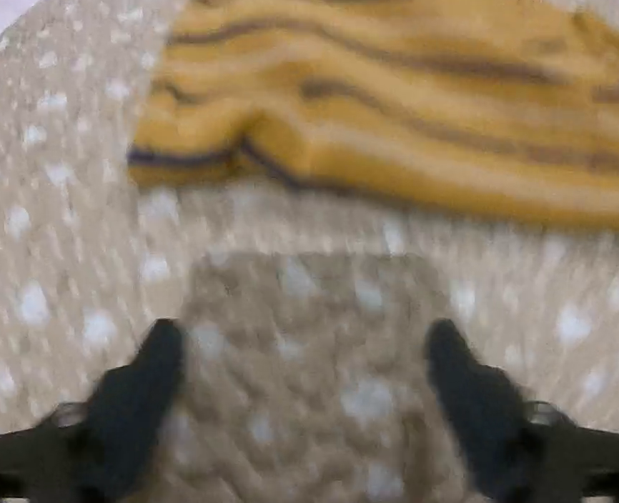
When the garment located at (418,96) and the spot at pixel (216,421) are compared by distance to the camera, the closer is the spot at pixel (216,421).
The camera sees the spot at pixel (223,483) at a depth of 112mm.
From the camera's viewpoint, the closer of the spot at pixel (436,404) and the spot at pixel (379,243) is the spot at pixel (436,404).
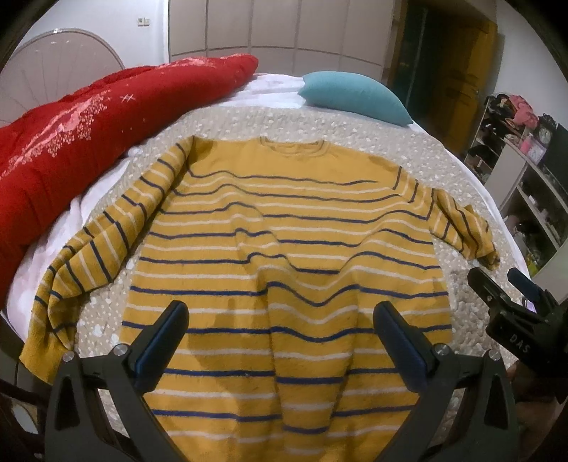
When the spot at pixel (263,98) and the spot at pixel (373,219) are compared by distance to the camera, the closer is the spot at pixel (373,219).
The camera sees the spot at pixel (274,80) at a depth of 956mm.
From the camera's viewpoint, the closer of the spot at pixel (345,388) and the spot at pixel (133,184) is the spot at pixel (345,388).
